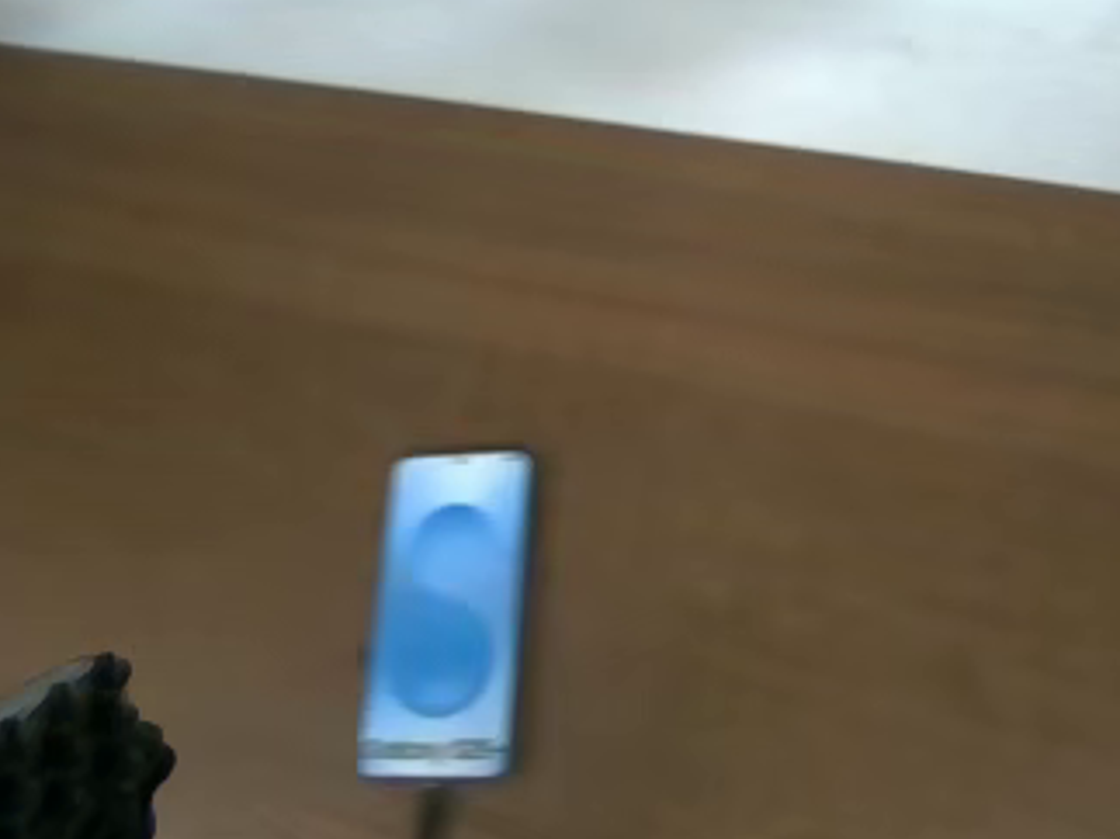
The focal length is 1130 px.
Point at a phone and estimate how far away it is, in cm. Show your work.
Pixel: (462, 494)
Opposite edges: (433, 779), (459, 454)
Size in the image = √((459 − 433)² + (779 − 454)²) = 326 px
Physical size ≈ 15.5 cm
Depth = focal length × physical size / size in the image = 1130 × 15.5 / 326 = 53.7 cm
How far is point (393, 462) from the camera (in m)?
0.596
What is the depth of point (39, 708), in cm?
8.1
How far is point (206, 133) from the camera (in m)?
0.724
